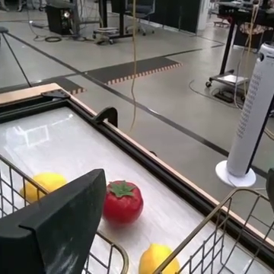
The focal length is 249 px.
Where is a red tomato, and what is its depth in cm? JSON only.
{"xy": [121, 201], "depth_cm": 36.2}
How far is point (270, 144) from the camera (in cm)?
225.8
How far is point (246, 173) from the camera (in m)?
1.813
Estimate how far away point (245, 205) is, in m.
1.584
